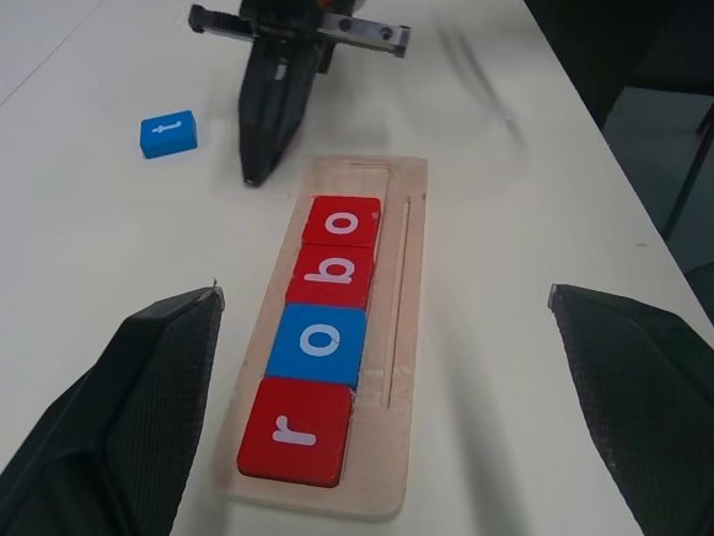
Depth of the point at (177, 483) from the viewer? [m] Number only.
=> 0.077
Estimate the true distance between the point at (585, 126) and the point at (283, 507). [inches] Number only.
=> 10.1
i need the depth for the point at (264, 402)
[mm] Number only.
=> 154
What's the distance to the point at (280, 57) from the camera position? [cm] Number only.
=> 24.2
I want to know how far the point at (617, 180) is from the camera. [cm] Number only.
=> 24.7
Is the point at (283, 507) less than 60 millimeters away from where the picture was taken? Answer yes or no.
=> no
